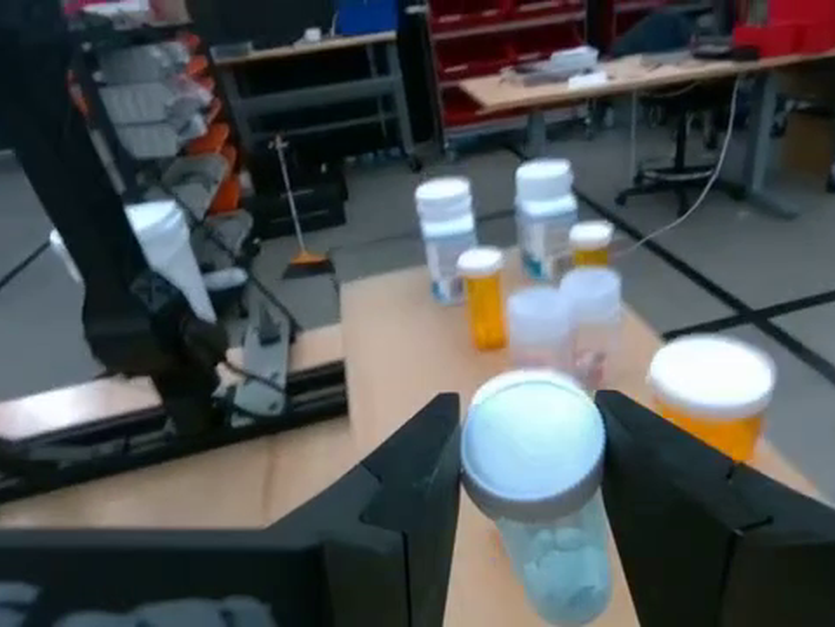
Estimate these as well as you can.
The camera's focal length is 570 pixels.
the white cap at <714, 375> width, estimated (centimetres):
4.5
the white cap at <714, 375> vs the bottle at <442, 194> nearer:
white cap
